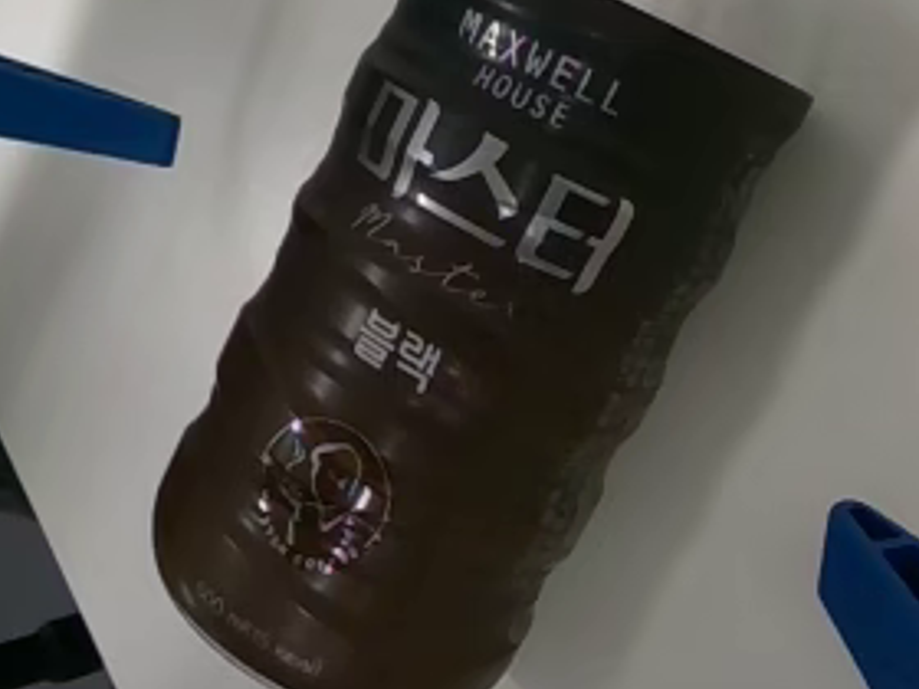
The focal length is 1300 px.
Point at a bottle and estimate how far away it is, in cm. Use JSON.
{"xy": [582, 83], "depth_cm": 18.4}
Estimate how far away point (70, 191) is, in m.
0.489
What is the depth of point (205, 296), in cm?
37.9
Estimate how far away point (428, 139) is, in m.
0.192
